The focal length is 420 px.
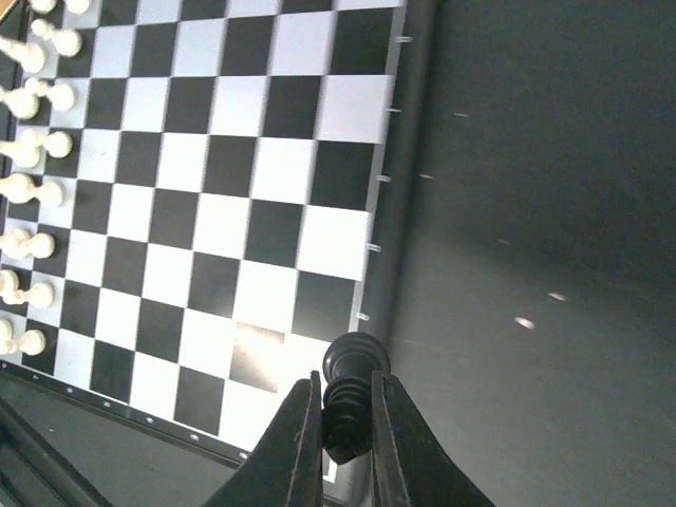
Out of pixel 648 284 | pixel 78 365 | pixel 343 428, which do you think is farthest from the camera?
pixel 78 365

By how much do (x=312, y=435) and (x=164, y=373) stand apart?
0.19m

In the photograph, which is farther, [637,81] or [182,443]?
[182,443]

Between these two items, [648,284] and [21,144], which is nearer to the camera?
[648,284]

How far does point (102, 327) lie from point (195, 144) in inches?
4.86

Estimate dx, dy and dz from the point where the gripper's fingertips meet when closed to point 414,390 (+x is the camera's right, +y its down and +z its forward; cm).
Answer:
(3.6, 3.1, 10.0)

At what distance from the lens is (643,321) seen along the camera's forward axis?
16.4cm

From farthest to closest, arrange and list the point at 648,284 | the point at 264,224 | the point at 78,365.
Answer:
the point at 78,365 > the point at 264,224 > the point at 648,284

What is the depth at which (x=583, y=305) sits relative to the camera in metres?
0.17

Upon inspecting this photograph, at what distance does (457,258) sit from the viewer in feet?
0.62

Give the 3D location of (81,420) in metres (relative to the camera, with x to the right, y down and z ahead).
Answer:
(-0.167, 0.110, 0.271)

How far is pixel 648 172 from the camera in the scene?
0.539ft

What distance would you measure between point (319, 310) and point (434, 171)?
0.09 m

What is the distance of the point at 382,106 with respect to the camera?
187mm

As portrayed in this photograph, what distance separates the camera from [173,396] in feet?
0.74

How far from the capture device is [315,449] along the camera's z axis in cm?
6.2

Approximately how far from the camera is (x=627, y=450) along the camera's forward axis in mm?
165

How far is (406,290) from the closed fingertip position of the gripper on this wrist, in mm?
108

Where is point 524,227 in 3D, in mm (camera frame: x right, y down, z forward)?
(83, -12, 180)

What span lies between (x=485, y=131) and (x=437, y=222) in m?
0.05

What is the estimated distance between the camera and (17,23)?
0.28m

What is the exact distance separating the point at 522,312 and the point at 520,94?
0.10 m

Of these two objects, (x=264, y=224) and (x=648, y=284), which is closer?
(x=648, y=284)

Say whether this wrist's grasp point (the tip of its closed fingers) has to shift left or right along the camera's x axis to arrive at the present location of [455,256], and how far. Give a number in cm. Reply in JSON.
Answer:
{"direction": "right", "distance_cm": 5.3}

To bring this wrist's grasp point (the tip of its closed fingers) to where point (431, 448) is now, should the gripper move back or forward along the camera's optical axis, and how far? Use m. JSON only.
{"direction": "back", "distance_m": 0.036}

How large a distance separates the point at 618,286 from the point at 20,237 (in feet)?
1.10

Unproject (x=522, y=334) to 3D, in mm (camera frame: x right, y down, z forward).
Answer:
(82, 35, 180)
